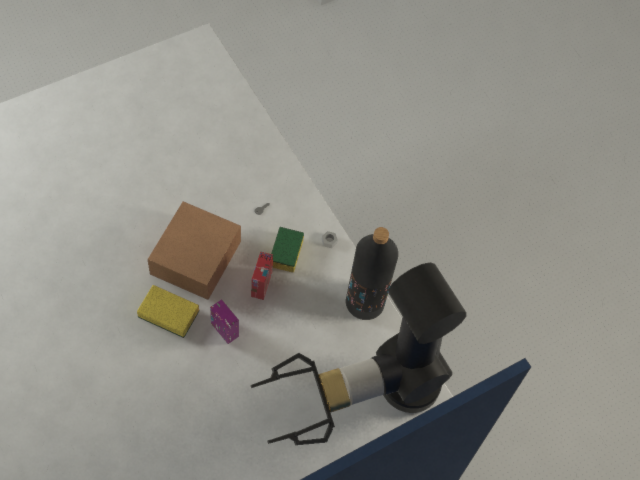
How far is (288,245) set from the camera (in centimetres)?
232.3

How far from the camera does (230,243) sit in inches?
89.43

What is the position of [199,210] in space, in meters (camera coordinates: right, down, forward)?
(-0.269, -0.066, 2.307)

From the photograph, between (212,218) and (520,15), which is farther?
(520,15)

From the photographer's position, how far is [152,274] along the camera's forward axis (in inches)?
90.38

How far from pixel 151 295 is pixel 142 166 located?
0.355 metres

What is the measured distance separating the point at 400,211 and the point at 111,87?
3.472 feet

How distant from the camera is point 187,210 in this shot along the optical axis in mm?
2305

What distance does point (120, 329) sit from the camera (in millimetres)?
2235

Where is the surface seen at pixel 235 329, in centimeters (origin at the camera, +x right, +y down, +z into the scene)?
(-17.9, 19.0, 219.7)

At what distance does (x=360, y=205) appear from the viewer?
3.221 m

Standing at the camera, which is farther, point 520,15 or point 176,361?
point 520,15

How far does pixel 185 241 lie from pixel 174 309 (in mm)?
151

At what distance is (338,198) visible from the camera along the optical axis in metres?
3.229

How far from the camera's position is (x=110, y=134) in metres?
2.478

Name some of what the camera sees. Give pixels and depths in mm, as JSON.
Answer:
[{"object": "sponge", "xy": [168, 311], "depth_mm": 2231}, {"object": "box", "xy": [224, 321], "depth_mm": 2165}]

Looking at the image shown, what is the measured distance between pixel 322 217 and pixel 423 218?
2.850 ft
